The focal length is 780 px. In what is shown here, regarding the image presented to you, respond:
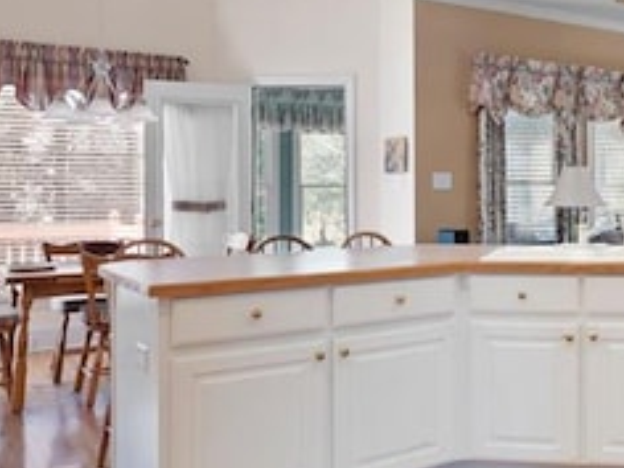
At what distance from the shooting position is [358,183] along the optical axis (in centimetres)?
593

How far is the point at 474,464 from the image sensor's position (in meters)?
3.18

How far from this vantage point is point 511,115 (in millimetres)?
5636

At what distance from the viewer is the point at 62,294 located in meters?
4.99

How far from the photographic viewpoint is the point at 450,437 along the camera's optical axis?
3120 millimetres

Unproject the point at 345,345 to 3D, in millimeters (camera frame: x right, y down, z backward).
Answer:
(139, 403, -2899)

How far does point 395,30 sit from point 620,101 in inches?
75.5

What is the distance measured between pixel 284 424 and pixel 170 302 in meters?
0.58

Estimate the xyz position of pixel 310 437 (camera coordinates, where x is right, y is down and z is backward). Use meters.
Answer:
(0.02, 0.72, -2.87)

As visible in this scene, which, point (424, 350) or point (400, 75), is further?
point (400, 75)

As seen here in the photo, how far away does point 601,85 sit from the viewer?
574cm

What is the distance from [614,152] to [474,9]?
1833 millimetres

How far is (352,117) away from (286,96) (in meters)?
0.64

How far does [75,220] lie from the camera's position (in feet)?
20.9

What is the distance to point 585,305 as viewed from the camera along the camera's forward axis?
2919mm

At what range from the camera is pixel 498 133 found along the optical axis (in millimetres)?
5408

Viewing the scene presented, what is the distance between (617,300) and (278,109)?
12.9 feet

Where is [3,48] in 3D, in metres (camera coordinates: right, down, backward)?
(-2.06, -1.31, -6.05)

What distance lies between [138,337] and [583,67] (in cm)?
422

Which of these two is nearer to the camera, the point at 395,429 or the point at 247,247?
the point at 395,429

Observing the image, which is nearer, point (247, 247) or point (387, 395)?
point (387, 395)
